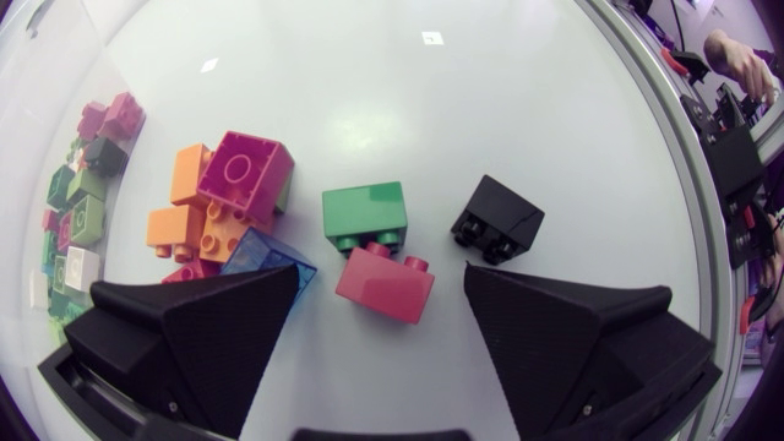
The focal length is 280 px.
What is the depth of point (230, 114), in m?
0.169
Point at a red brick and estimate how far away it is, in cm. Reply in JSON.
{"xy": [386, 284], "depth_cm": 9.4}
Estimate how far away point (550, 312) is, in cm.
5.1
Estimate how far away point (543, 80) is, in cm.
17.0
